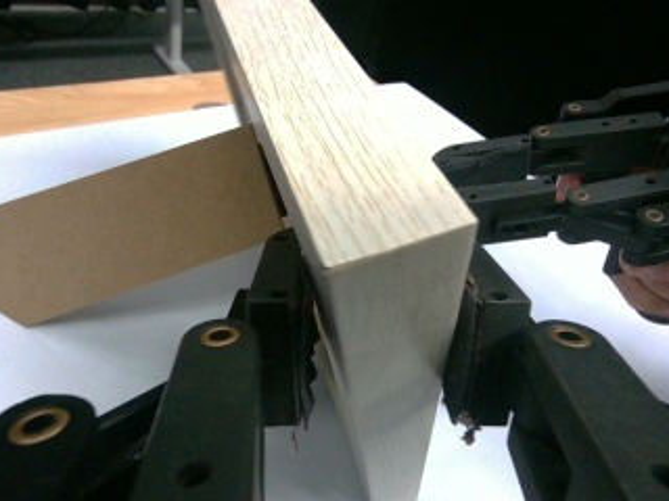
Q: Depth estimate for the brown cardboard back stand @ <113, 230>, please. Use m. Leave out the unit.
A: 0.20
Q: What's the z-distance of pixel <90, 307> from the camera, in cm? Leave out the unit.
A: 24
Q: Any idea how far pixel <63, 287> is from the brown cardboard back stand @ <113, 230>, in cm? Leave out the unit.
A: 4
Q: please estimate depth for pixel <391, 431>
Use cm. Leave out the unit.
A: 10
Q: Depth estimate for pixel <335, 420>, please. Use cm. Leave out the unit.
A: 23
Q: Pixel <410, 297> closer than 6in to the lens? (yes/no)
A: Yes
